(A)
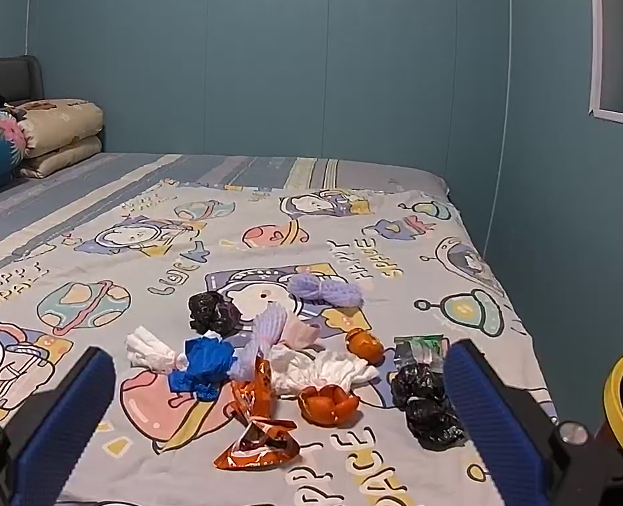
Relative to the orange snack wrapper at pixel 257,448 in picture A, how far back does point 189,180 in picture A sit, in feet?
It's 3.6 ft farther away.
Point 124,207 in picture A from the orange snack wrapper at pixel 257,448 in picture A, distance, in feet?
My estimate is 3.2 ft.
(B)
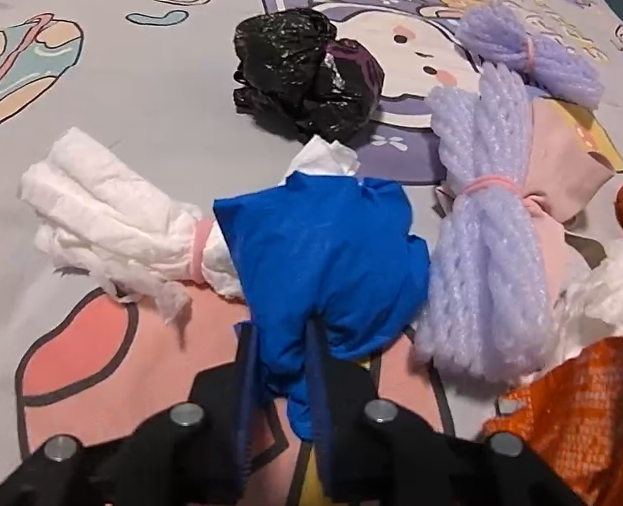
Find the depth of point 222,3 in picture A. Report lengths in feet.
About 5.5 ft.
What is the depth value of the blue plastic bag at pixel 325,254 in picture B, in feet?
Its depth is about 0.4 ft.
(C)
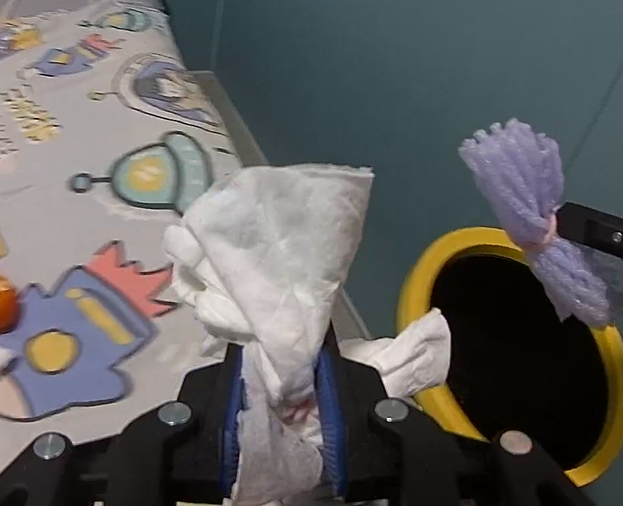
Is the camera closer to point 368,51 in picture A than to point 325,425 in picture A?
No
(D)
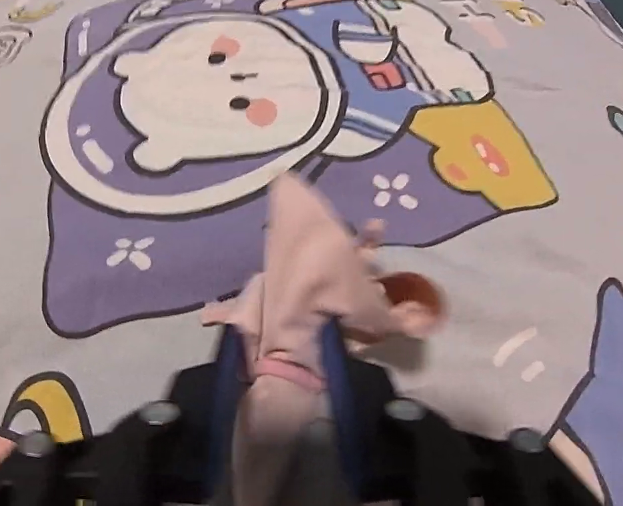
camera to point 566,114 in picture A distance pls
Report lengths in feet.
Depth: 3.6 ft.
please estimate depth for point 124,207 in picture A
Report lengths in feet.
The camera is 3.8 ft from point 124,207 in picture A.
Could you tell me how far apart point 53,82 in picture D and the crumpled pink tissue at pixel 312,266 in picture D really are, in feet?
I get 0.7 ft.
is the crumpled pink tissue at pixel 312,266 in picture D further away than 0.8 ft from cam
No
